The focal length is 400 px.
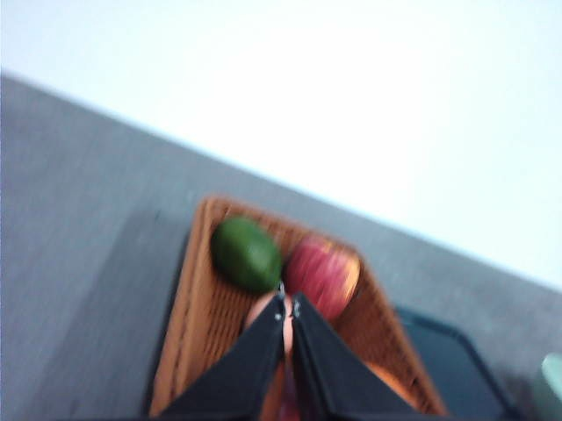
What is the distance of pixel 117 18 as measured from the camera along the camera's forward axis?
0.61 m

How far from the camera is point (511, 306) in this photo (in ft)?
2.36

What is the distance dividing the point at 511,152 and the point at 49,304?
814 mm

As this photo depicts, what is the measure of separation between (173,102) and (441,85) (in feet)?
1.54

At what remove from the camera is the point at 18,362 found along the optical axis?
239 millimetres

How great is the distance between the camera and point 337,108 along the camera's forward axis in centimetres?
71.3

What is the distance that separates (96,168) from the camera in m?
0.49

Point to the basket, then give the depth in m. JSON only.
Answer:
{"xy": [198, 299], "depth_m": 0.270}

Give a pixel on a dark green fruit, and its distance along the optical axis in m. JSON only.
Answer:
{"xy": [247, 253], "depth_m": 0.364}

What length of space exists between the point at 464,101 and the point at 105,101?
626 mm

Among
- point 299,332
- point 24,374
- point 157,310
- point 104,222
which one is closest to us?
point 299,332

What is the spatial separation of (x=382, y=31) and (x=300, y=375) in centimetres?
67.1

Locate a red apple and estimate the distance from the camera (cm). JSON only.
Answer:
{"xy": [322, 276], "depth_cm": 36.1}

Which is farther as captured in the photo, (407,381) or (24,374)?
(407,381)

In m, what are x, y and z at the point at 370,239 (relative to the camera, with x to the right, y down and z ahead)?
(0.137, 0.051, 0.701)

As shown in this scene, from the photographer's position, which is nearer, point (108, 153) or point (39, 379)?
point (39, 379)

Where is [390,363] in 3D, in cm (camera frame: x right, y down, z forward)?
(7.9, 12.5, 32.5)

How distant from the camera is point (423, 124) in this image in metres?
0.75

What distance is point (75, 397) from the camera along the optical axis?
237mm

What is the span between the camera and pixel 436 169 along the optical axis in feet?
2.61
